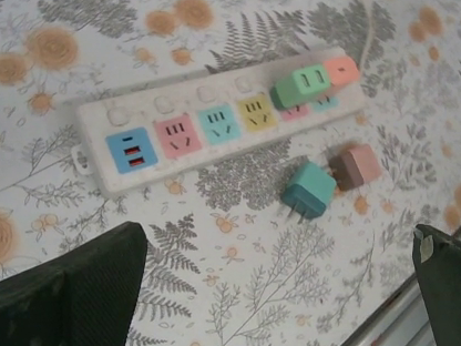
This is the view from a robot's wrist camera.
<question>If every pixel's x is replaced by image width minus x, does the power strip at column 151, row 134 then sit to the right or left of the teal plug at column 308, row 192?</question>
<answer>right</answer>
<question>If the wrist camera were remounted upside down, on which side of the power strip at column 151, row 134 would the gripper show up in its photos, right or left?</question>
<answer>left</answer>
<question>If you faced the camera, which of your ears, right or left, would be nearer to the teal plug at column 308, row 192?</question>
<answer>left</answer>
